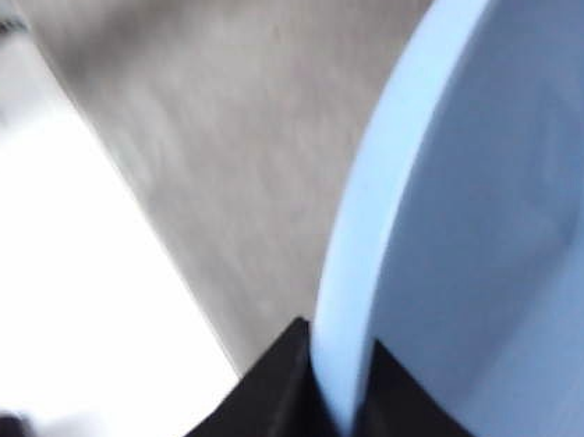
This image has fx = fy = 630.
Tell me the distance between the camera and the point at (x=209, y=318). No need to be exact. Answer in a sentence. The distance from the camera to the point at (x=209, y=318) is 397 mm.
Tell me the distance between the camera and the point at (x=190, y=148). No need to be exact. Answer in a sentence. The distance from the camera to the point at (x=190, y=148) is 454 mm.
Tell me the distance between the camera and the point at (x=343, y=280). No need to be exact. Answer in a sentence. The distance from the camera to the point at (x=343, y=280) is 93 mm.
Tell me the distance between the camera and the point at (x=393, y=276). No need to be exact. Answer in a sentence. The distance from the camera to the point at (x=393, y=276) is 131 mm.
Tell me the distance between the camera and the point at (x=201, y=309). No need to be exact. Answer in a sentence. The distance from the camera to the point at (x=201, y=309) is 401 mm.
